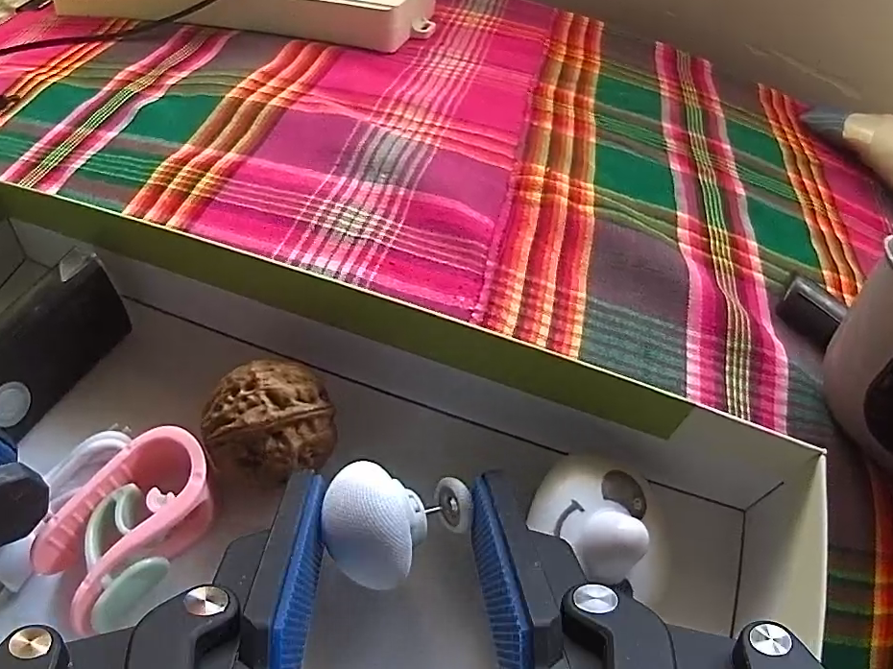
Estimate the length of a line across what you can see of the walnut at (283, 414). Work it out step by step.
True size: about 2.8 cm
Edge pixels: (206, 445), (328, 397)
Size in the image = sqrt((328 - 206)^2 + (445 - 397)^2) = 131 px
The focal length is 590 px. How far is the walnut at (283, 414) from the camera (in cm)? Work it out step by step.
Distance = focal length * true size / size in the image = 590 * 2.8 / 131 = 12.6 cm
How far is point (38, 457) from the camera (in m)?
0.130
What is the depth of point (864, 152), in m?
0.254
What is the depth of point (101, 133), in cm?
21.7
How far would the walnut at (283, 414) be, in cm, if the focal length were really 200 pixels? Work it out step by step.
Distance = focal length * true size / size in the image = 200 * 2.8 / 131 = 4.3 cm
